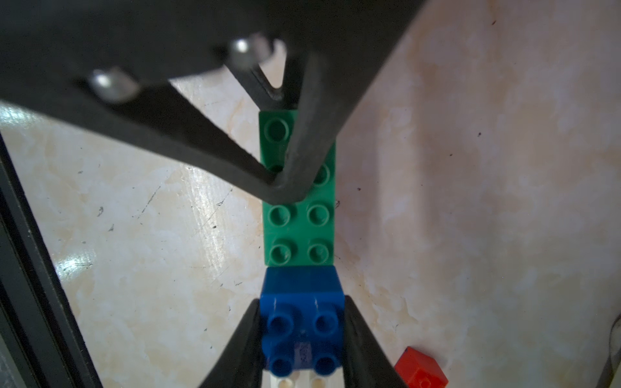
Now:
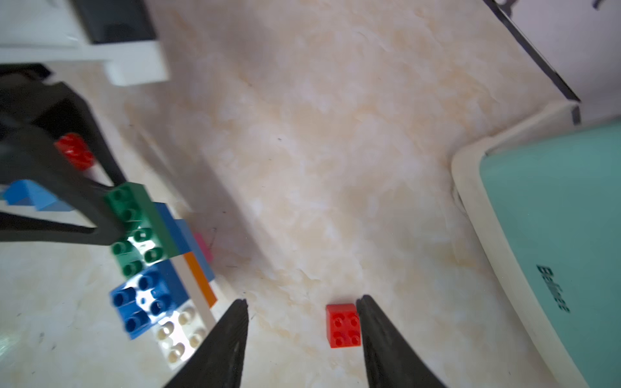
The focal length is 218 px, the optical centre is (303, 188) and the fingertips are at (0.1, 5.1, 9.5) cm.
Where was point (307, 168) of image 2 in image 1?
[487, 193]
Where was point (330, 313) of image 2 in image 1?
[418, 367]
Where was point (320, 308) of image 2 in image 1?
[400, 345]
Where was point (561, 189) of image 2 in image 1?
out of view
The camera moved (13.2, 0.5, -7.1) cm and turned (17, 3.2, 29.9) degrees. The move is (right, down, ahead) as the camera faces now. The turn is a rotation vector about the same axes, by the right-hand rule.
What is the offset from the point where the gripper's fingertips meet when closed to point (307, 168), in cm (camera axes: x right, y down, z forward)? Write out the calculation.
In image 1: (487, 193)
Lens distortion: small
Without the rotation = (487, 193) rotated by (-17, -3.2, -29.9) degrees = (461, 168)
Disparity in x = 461 − 307 = 154 px
Pixels from centre = 461 − 303 = 158 px
Depth = (focal length × move right − pixels from centre × move ahead) ÷ disparity = (218 × 13.2 − 158 × (-7.1)) ÷ 154 = (2877.6 − (-1121.8)) ÷ 154 = 3999.4 ÷ 154 = 26.0 cm
Right of the camera ≈ 0.5 cm
Down from the camera ≈ -2.2 cm
Offset = (right, down, depth) − fingertips = (0.5, -2.2, 26.0) − (0.1, 5.1, 9.5) = (0.4, -7.3, 16.5) cm
Would closing now pinch that exact spot? no
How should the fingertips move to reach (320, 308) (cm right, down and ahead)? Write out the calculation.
In image 1: (400, 345)
Lens distortion: small
Without the rotation = (400, 345) rotated by (-17, -3.2, -29.9) degrees = (507, 366)
Disparity in x = 507 − 320 = 187 px
Pixels from centre = 507 − 303 = 204 px
Depth = (focal length × move right − pixels from centre × move ahead) ÷ disparity = (218 × 13.2 − 204 × (-7.1)) ÷ 187 = (2877.6 − (-1448.4)) ÷ 187 = 4326 ÷ 187 = 23.1 cm
Right of the camera ≈ 1.8 cm
Down from the camera ≈ 11.9 cm
Offset = (right, down, depth) − fingertips = (1.8, 11.9, 23.1) − (0.1, 5.1, 9.5) = (1.7, 6.8, 13.6) cm
Would closing now pinch that exact spot? no
